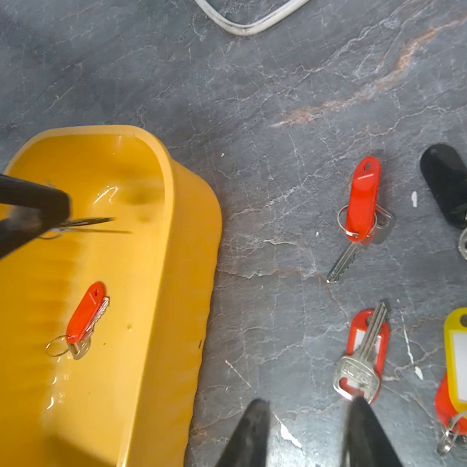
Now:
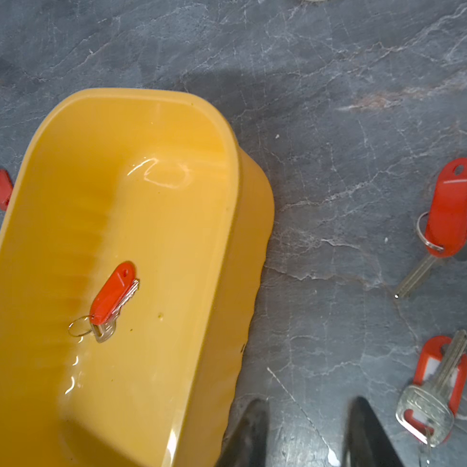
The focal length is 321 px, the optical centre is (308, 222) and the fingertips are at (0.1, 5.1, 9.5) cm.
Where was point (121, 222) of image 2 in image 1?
[90, 247]
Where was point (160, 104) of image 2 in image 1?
[107, 137]
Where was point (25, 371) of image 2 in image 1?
[7, 393]
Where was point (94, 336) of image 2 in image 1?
[71, 354]
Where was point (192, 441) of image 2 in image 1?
[149, 430]
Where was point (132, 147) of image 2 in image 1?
[94, 178]
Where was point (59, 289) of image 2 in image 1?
[35, 313]
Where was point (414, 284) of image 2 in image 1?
[342, 268]
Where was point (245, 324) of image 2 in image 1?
[202, 323]
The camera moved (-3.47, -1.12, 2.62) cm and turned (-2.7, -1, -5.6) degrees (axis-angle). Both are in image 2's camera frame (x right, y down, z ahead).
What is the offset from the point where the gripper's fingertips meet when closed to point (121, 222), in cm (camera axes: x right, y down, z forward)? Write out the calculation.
In image 1: (90, 247)
Lens distortion: small
Corrected for the turn = (90, 247) rotated by (2.7, 1, 5.6) degrees = (98, 211)
Parallax in x = 98 - 121 = -23 px
Pixels from centre = 98 - 308 = -210 px
Depth = (focal length * move right - pixels from centre * move ahead) / parallax = (321 * (-3.47) - (-210) * 2.62) / (-23) = (-1113.87 - (-550.2)) / (-23) = -563.67 / (-23) = 24.5 cm
Right of the camera = (x - centre x) * depth / focal length = (121 - 308) * 24.5 / 321 = -14.3 cm
Down from the camera = (y - centre y) * depth / focal length = (222 - 222) * 24.5 / 321 = 0.0 cm
Offset = (right, down, depth) - fingertips = (-14.3, 0.0, 24.5) - (0.1, 5.1, 9.5) = (-14.4, -5.1, 15.0) cm
Between the fingers? no
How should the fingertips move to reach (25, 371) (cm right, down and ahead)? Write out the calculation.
In image 1: (7, 393)
Lens distortion: small, but non-square pixels can throw off triangulation
Estimated depth: about 21.8 cm
Right of the camera: about -19.2 cm
Down from the camera: about 9.5 cm
Offset = (right, down, depth) - fingertips = (-19.2, 9.5, 21.8) - (0.1, 5.1, 9.5) = (-19.3, 4.4, 12.3) cm
Between the fingers? no
